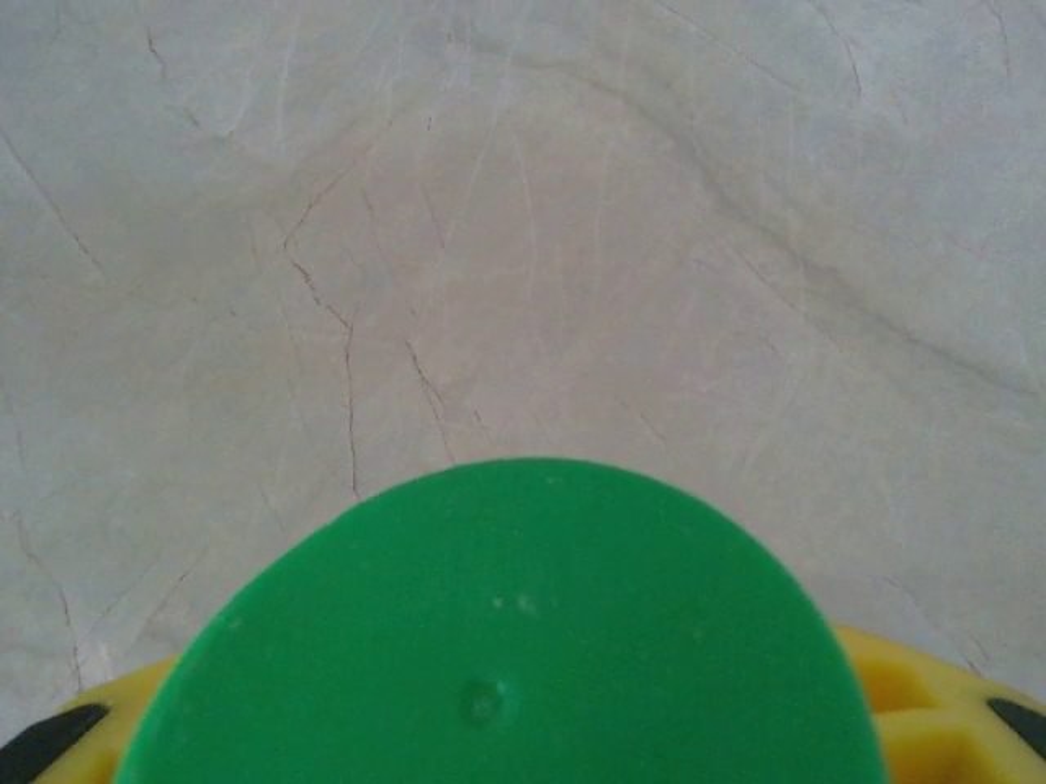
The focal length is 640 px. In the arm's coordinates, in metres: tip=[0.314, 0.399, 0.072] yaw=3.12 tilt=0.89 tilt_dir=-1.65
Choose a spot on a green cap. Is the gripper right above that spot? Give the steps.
Green cap: at (561, 621)
Going straight down, the gripper lands at: (525, 636)
Gap right in the picture ≈ 0.000 m
Gap up in the picture ≈ -0.001 m
Picture right, in the arm's axes = (cos(yaw), sin(yaw)) = (cos(3.12), sin(3.12)) = (-1.000, 0.022)
Picture up, in the arm's axes = (-sin(yaw), cos(yaw)) = (-0.022, -1.000)
Move = gap right × picture right + gap up × picture up = 0.000 × (-1.000, 0.022) + (-0.001) × (-0.022, -1.000) = (0.000, 0.001) m
Goal = tip + move = (0.314, 0.399) + (0.000, 0.001) = (0.314, 0.400) m
Distance to move = √(0.000² + 0.001²) = 0.001 m
Lined up (within 0.02 m)? 0.001 < 0.02, so yes
